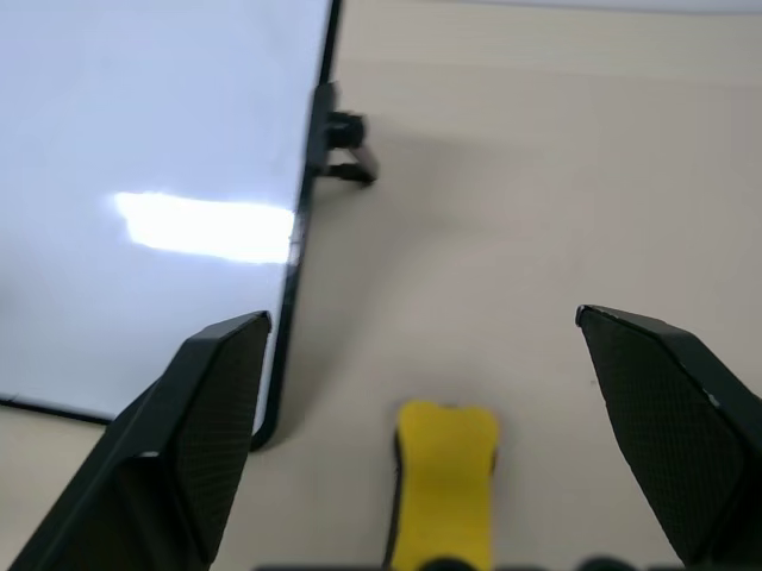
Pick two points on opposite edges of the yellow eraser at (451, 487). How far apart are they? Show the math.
Physical size ≈ 3.3 cm
Opposite edges: (396, 485), (490, 489)
Size in the image = sqrt((490 - 396)^2 + (489 - 485)^2) = 94 px
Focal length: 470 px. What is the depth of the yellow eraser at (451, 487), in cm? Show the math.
Depth = focal length * physical size / size in the image = 470 * 3.3 / 94 = 16.5 cm
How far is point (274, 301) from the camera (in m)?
0.18
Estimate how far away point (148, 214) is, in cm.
19.1
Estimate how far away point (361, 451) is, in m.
0.19
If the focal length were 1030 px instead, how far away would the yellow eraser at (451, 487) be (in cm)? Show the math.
Depth = focal length * physical size / size in the image = 1030 * 3.3 / 94 = 36.2 cm
